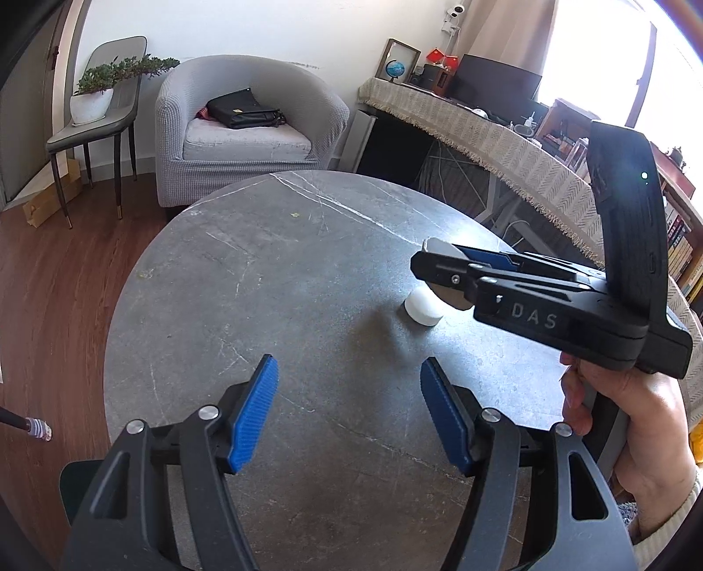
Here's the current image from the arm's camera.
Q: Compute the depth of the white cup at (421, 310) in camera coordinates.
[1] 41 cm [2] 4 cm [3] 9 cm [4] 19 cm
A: [4] 19 cm
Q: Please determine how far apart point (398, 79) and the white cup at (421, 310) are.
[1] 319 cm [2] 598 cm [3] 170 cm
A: [3] 170 cm
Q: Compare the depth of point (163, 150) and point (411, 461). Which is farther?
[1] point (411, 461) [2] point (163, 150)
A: [2] point (163, 150)
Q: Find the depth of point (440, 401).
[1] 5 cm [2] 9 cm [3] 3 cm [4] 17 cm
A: [2] 9 cm
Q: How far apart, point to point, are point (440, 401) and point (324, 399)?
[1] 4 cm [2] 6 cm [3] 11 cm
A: [2] 6 cm
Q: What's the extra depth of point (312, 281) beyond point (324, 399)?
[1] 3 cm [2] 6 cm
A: [2] 6 cm
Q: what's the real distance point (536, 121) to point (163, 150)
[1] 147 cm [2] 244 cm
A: [1] 147 cm
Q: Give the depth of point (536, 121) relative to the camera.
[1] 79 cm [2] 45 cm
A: [1] 79 cm
